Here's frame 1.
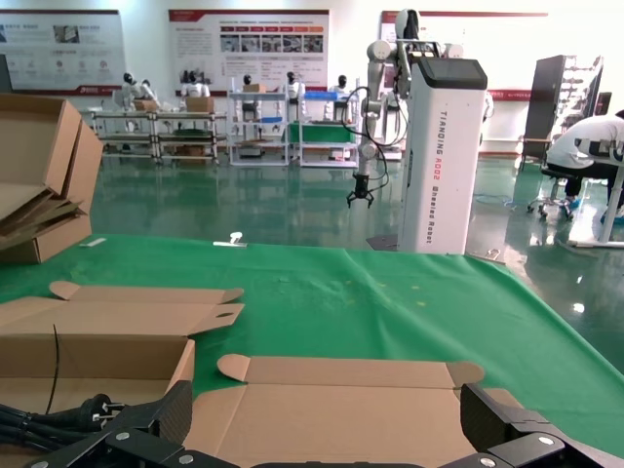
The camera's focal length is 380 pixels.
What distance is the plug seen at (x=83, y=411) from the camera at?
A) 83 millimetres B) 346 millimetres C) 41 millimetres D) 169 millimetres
B

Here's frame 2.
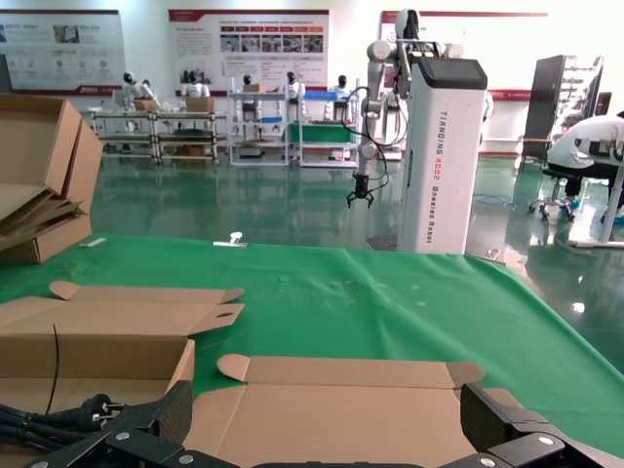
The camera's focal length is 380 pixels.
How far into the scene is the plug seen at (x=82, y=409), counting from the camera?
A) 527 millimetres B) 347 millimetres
B

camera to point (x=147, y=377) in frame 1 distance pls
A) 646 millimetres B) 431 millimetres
B

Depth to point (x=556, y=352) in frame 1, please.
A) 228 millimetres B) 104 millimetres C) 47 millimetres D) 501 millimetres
D

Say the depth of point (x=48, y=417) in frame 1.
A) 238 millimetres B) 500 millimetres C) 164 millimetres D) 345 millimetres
D

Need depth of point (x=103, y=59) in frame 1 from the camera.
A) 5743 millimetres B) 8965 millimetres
A

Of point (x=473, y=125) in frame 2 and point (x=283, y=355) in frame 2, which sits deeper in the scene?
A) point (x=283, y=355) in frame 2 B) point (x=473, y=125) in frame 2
B

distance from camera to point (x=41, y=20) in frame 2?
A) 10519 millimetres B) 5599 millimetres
B

